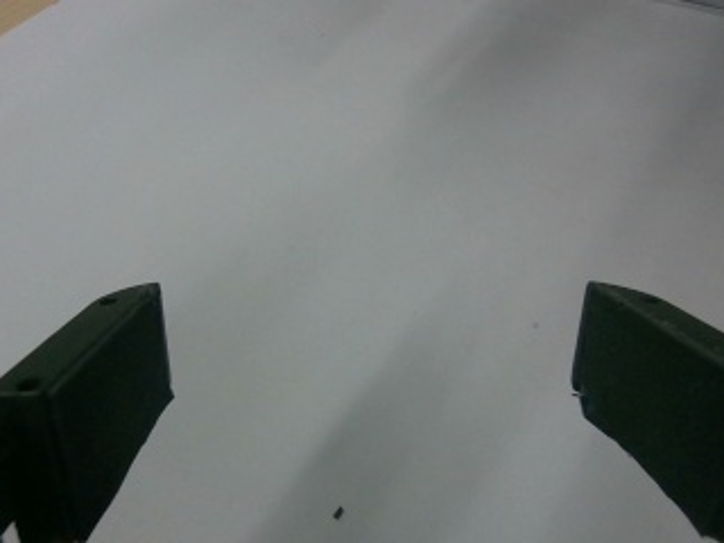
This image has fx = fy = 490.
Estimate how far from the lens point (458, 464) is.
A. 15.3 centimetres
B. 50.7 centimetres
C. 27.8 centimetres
A
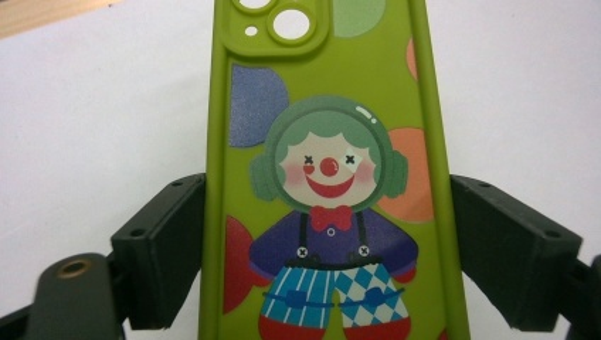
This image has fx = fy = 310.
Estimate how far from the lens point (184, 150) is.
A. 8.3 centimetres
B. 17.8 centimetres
B
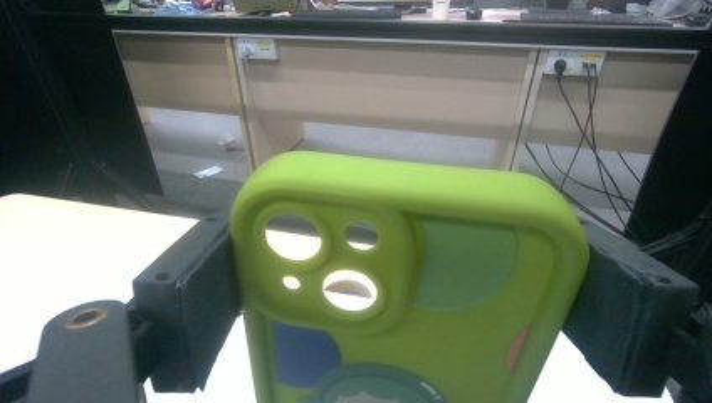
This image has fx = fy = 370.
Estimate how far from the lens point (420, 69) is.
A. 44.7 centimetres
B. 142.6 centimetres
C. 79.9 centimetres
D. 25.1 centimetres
B
